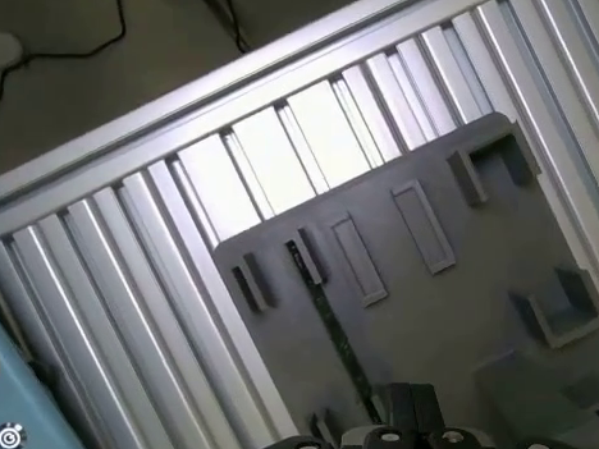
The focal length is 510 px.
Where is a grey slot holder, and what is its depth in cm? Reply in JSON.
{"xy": [419, 253], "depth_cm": 31.9}
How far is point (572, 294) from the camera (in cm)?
30.9
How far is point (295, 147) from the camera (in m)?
0.329
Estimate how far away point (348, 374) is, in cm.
32.2
